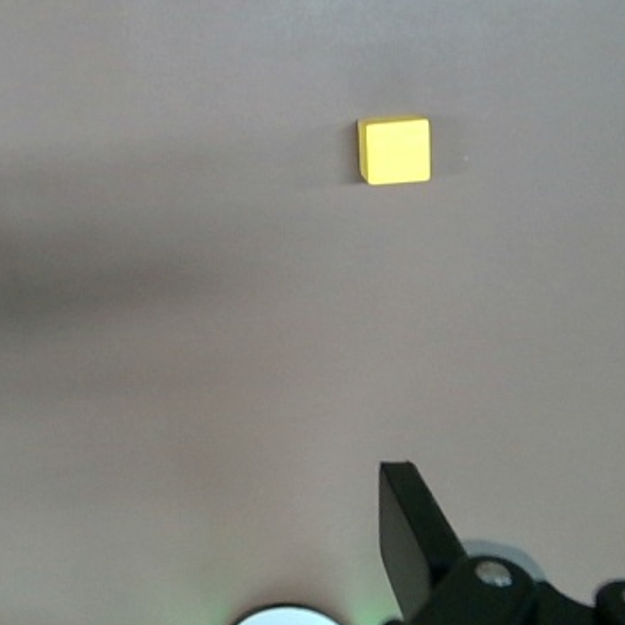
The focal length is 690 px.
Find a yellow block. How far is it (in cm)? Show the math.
Location: (393, 144)
Opposite edges: (360, 149), (429, 149)
Size in pixels = 429 - 360 = 69 px
True size: about 5.5 cm
Distance = focal length * true size / size in pixels = 690 * 5.5 / 69 = 55.0 cm
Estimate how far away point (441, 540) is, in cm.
11.5
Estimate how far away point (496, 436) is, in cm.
65.7
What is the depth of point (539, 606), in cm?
9.9
